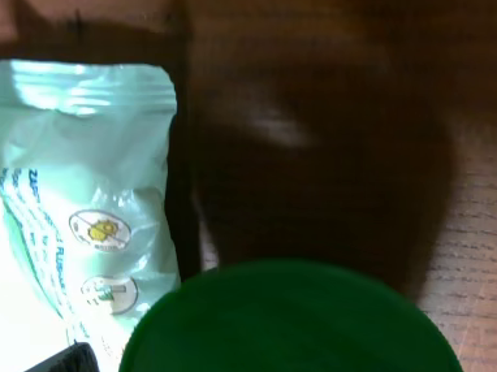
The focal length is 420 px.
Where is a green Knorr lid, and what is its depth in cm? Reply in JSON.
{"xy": [288, 363], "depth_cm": 7.9}
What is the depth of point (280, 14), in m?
0.084
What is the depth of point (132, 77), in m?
0.083
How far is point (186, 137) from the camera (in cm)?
10.0
